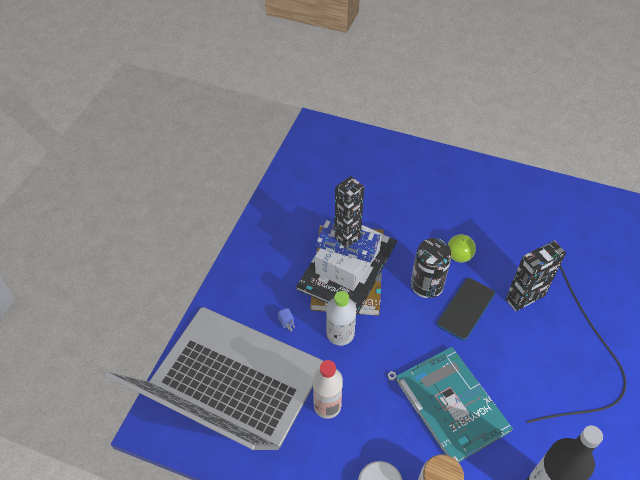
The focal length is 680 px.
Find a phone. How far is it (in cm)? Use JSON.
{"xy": [466, 309], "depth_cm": 154.2}
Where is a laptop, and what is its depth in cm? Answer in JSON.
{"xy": [232, 380], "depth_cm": 143.7}
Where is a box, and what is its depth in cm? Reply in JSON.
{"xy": [535, 275], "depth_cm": 144.0}
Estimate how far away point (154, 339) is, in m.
2.521
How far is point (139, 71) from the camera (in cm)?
343.4
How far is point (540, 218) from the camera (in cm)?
170.9
